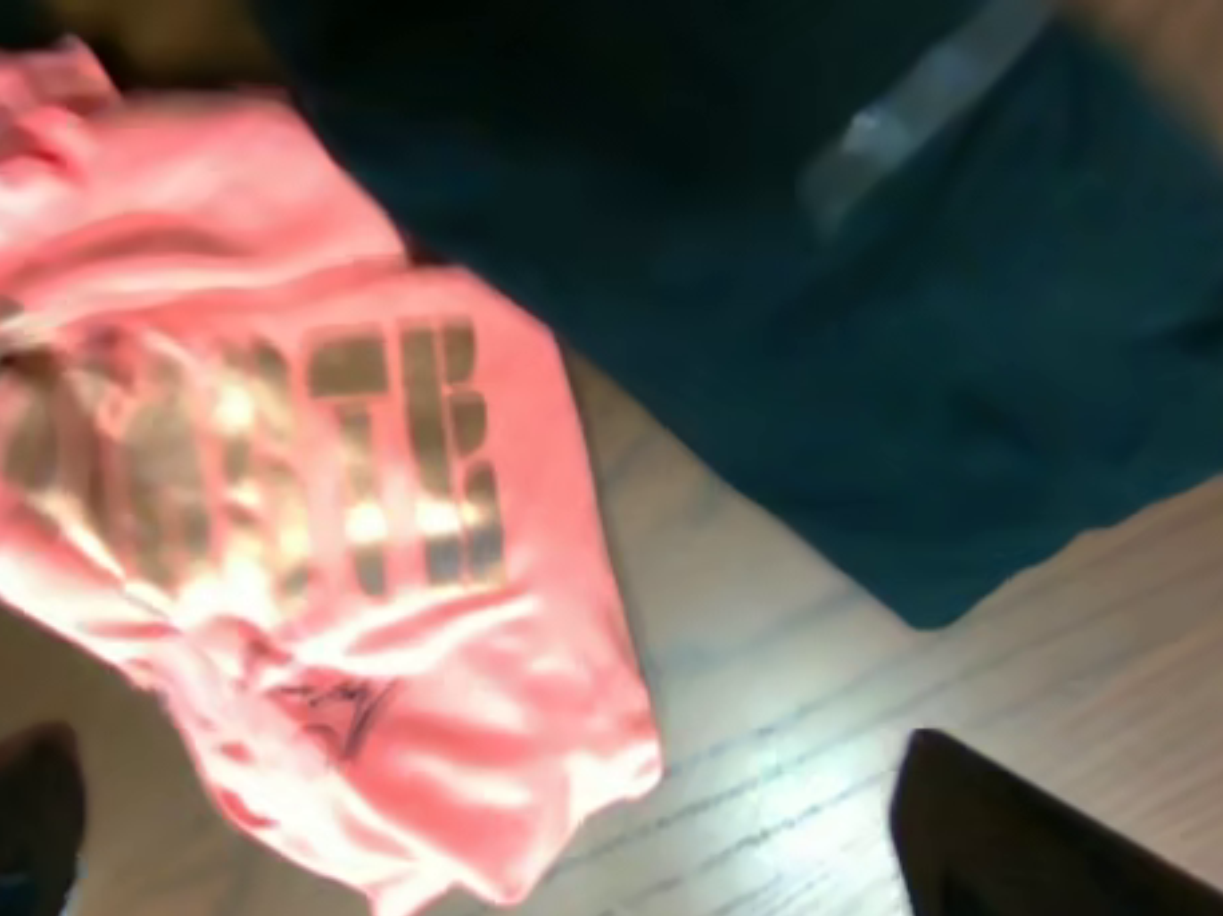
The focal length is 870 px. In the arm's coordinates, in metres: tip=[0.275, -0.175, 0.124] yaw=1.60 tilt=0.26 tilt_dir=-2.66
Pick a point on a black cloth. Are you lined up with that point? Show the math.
Black cloth: pixel (962, 373)
Going straight down, the gripper lands at: (544, 537)
Gap right in the picture: about 0.086 m
Gap up in the picture: about 0.040 m
Picture right, in the arm's axes = (cos(yaw), sin(yaw)) = (cos(1.60), sin(1.60)) = (-0.029, 1.000)
Picture up, in the arm's axes = (-sin(yaw), cos(yaw)) = (-1.000, -0.029)
Move = gap right * picture right + gap up * picture up = 0.086 * (-0.029, 1.000) + 0.040 * (-1.000, -0.029) = (-0.042, 0.085) m
New position = tip + move = (0.275, -0.175) + (-0.042, 0.085) = (0.233, -0.090) m
Length of the move = sqrt((-0.042)^2 + 0.085^2) = 0.095 m
Lined up (within 0.02 m)? 0.095 >= 0.02, so no
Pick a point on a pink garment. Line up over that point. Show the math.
Pink garment: pixel (218, 424)
Going straight down, the gripper lands at: (544, 537)
Gap right in the picture: about -0.073 m
Gap up in the picture: about 0.026 m
Picture right, in the arm's axes = (cos(yaw), sin(yaw)) = (cos(1.60), sin(1.60)) = (-0.029, 1.000)
Picture up, in the arm's axes = (-sin(yaw), cos(yaw)) = (-1.000, -0.029)
Move = gap right * picture right + gap up * picture up = -0.073 * (-0.029, 1.000) + 0.026 * (-1.000, -0.029) = (-0.024, -0.074) m
New position = tip + move = (0.275, -0.175) + (-0.024, -0.074) = (0.251, -0.249) m
Length of the move = sqrt((-0.024)^2 + (-0.074)^2) = 0.078 m
Lined up to begin with (within 0.02 m)? 0.078 >= 0.02, so no
